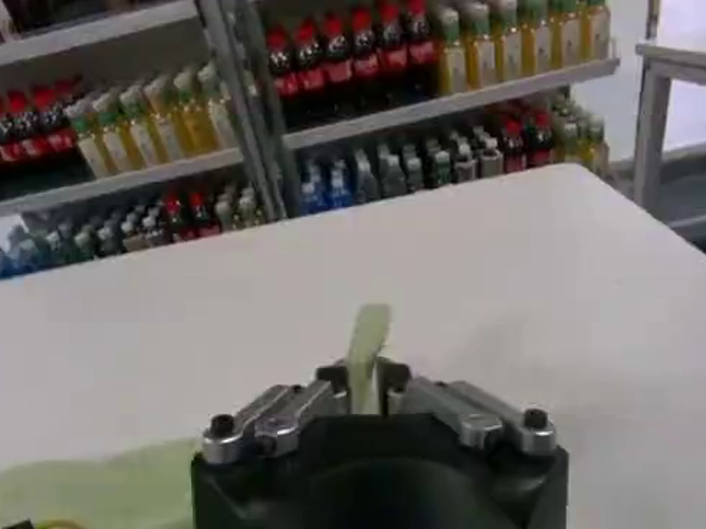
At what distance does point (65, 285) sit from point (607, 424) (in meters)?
0.597

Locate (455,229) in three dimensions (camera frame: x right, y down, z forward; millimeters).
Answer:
(108, -37, 504)

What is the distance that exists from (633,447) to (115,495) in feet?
0.994

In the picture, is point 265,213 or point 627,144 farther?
point 627,144

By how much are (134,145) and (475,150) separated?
0.930 m

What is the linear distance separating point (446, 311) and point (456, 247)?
10.3 centimetres

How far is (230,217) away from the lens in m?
1.364

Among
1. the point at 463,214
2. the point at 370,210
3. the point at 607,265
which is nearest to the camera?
the point at 607,265

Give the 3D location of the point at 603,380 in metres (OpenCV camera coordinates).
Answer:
(0.157, 0.073, 0.297)

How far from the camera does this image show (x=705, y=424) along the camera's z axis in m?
0.257

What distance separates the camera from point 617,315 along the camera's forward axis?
0.344 meters

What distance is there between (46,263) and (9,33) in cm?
61.0

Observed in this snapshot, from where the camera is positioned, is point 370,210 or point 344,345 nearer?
point 344,345

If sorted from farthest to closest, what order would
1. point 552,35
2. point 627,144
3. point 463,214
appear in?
point 627,144 > point 552,35 > point 463,214

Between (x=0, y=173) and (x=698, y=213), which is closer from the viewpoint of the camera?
(x=0, y=173)

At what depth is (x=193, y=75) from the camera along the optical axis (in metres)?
1.248

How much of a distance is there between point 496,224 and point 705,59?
0.729 meters

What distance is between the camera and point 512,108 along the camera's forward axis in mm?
1432

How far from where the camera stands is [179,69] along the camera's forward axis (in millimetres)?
1328

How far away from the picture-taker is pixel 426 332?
1.220 feet

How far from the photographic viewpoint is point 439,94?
1260mm

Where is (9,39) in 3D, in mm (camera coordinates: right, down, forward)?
(-844, -551, 1166)

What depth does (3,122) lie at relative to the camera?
1238mm
